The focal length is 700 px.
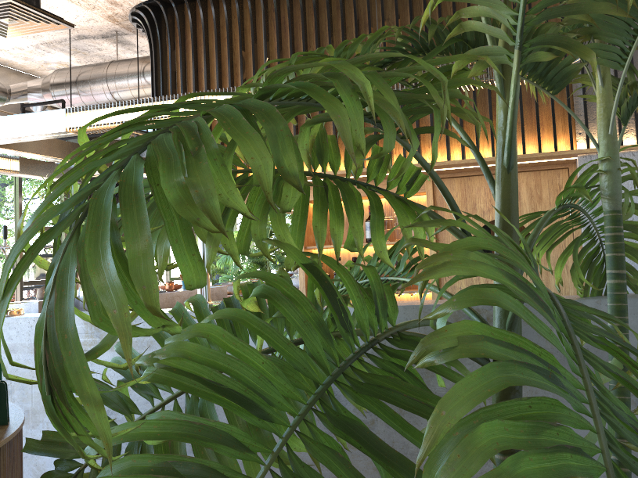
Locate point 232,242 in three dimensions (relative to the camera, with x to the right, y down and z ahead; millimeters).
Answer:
(-206, 7, 1687)

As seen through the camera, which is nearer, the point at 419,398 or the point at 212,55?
the point at 419,398

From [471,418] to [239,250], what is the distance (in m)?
0.97

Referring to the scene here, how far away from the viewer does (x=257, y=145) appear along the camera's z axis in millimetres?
941

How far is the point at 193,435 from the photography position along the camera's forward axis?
50.1 inches

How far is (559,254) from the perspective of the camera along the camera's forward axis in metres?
4.91

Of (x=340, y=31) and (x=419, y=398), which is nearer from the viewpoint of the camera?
(x=419, y=398)

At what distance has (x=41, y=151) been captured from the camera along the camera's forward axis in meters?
5.28

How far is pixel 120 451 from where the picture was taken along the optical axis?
5.90 ft

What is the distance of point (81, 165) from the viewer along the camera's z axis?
3.67 ft

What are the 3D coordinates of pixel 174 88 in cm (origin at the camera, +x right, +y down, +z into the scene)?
(-112, -117, 544)

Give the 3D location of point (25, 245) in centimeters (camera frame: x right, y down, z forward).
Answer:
(-40, 1, 98)

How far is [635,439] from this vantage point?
1031mm

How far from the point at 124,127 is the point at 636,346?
2472 millimetres

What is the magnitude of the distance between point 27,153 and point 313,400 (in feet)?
14.6

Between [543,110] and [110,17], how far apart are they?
582 centimetres

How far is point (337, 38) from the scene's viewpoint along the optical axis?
501cm

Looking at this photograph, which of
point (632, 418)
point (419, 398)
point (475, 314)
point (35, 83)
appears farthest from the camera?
point (35, 83)

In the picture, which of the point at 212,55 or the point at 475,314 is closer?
the point at 475,314

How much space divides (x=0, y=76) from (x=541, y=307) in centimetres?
1056

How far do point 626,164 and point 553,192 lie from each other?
8.57 ft

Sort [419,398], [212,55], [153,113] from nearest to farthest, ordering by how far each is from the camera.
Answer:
[153,113], [419,398], [212,55]

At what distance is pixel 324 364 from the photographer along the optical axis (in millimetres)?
1450
